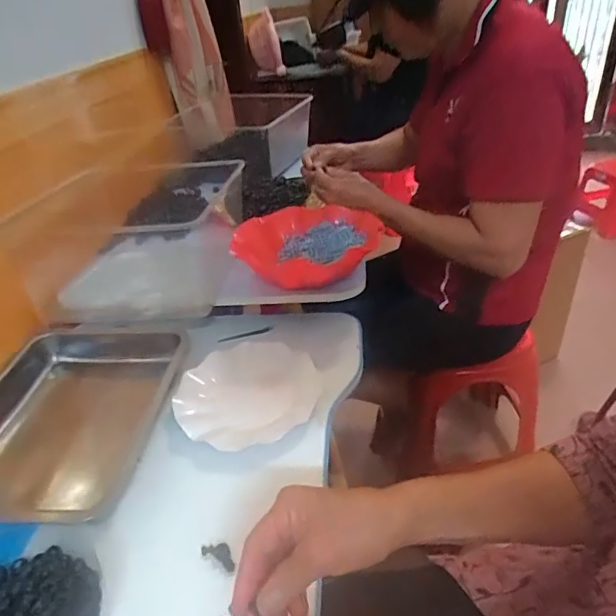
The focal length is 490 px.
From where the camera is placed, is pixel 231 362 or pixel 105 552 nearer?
pixel 105 552

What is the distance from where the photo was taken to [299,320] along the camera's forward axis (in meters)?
0.78

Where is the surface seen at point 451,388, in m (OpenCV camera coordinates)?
(0.307, 0.172, 1.037)

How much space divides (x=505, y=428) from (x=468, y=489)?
1.15m

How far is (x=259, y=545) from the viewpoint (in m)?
0.36

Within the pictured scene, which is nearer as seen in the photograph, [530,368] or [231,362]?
[231,362]

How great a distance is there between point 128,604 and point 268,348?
35.5 centimetres

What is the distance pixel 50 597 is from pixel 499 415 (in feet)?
4.20

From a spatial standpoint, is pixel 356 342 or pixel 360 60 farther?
pixel 360 60

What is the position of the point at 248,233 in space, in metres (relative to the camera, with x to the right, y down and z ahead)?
(-0.094, -0.118, 0.764)

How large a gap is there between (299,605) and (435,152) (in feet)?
2.61

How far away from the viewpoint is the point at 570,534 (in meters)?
0.39

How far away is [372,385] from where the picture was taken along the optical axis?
3.348 ft

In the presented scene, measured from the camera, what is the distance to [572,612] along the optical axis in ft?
1.26

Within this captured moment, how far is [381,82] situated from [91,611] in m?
2.77

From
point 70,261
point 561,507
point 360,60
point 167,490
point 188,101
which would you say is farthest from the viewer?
point 360,60

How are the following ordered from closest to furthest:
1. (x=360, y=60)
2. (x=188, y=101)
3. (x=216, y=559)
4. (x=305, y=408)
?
1. (x=216, y=559)
2. (x=305, y=408)
3. (x=188, y=101)
4. (x=360, y=60)

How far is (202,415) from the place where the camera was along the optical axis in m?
0.59

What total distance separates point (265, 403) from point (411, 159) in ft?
2.74

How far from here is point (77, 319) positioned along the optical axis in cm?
70.2

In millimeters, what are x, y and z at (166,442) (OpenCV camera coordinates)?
(-164, 156, 561)

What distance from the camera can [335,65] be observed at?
2495mm

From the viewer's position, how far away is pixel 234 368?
0.66 meters
